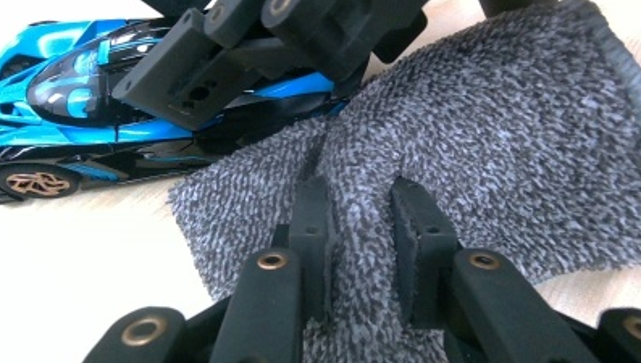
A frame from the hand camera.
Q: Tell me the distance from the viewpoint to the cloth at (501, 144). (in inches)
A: 3 inches
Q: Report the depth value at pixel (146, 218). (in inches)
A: 5 inches
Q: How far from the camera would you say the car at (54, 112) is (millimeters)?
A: 119 millimeters
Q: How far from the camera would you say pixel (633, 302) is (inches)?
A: 5 inches
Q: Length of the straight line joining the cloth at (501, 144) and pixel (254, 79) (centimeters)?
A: 7 centimeters
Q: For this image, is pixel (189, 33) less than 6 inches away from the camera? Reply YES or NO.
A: YES
